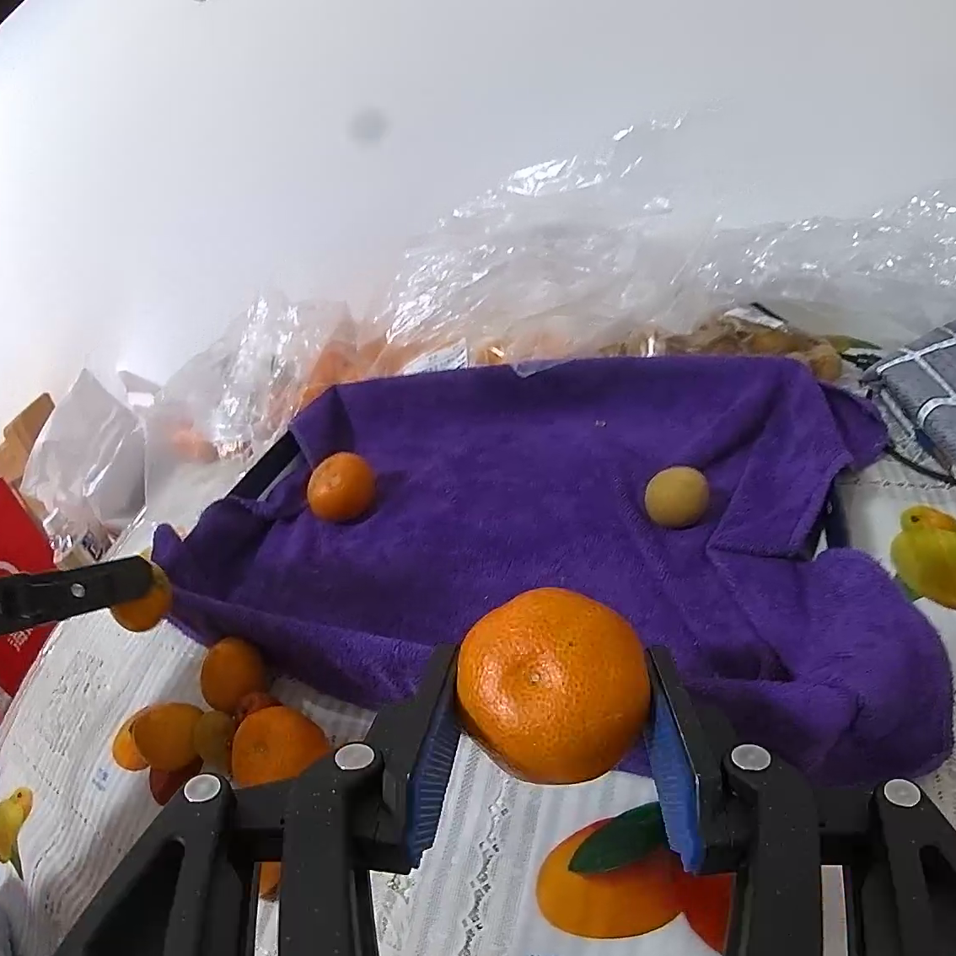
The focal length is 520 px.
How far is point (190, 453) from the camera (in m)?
0.412
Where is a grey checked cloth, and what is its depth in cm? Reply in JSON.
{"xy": [937, 388], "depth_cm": 21.1}
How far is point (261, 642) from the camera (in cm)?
19.5
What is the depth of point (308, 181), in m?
0.348
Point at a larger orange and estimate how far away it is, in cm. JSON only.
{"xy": [553, 684], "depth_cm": 9.3}
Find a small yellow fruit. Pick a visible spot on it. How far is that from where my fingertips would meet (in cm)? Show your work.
Where the fingertips would meet: at (556, 671), depth: about 12.9 cm
Small yellow fruit: at (679, 491), depth: about 21.2 cm
Ahead = object depth - fingertip depth = 21.2 - 12.9 = 8.3 cm
Right of the fingertips: about 5.2 cm
Down from the fingertips: about -5.2 cm
Total distance = sqrt(ahead^2 + right^2 + down^2) = sqrt(8.3^2 + 5.2^2 + (-5.2)^2) = 11.1 cm
